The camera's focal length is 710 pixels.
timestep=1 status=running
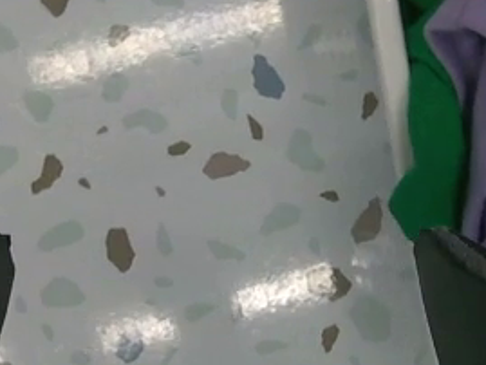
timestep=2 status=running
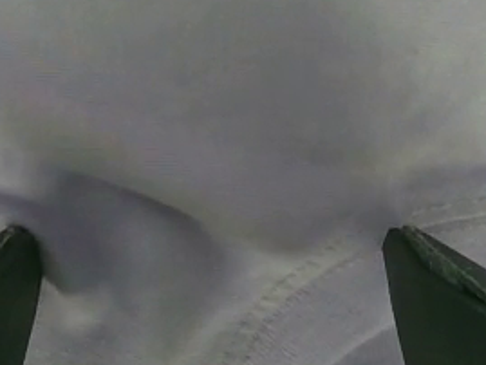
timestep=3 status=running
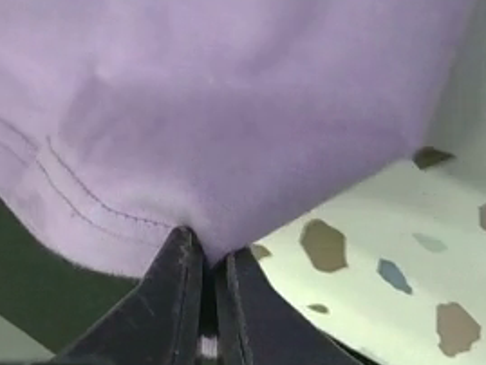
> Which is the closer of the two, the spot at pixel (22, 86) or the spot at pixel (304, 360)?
spot at pixel (304, 360)
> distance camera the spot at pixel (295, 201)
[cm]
15.4
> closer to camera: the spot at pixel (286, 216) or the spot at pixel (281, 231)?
spot at pixel (286, 216)
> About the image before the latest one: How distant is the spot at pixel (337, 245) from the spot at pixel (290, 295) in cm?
1.6
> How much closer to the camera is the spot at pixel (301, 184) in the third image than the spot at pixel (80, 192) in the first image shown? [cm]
16.7
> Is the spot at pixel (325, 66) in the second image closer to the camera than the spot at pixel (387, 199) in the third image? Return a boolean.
true
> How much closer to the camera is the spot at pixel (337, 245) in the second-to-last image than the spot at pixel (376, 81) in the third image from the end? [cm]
17.4
